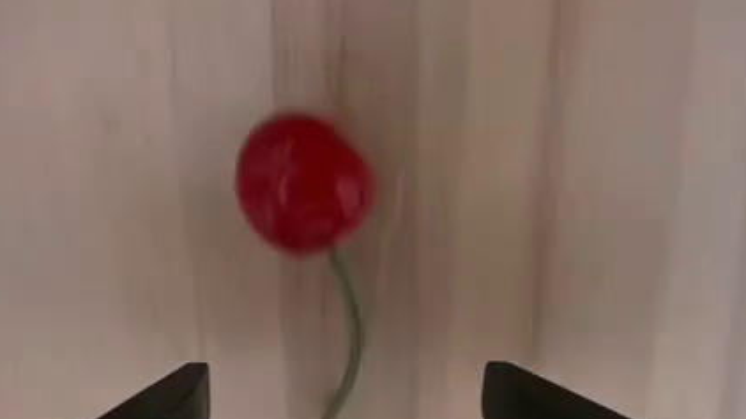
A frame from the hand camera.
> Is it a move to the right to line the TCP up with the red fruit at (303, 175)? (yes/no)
No.
